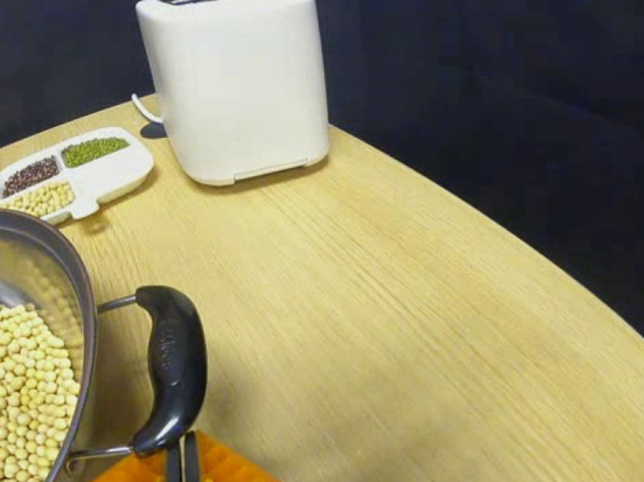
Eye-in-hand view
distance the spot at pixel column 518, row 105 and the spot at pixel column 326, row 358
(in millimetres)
570 mm

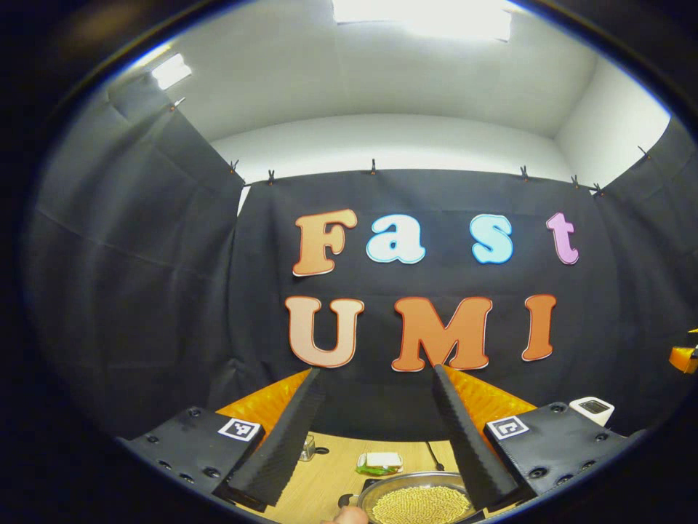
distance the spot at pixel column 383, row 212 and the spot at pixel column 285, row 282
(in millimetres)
508 mm

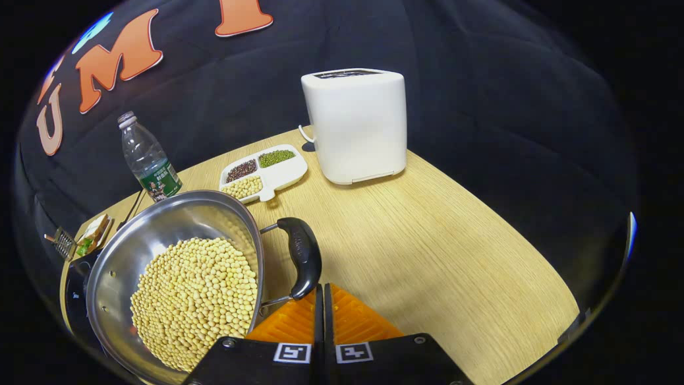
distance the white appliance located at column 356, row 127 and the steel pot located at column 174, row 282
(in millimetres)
293 mm

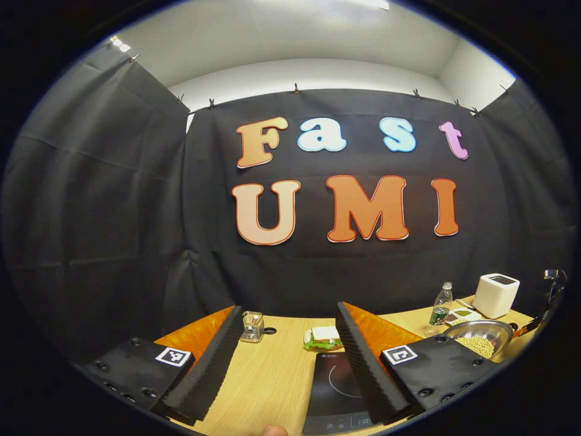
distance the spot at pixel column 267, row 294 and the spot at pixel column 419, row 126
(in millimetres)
1229 mm

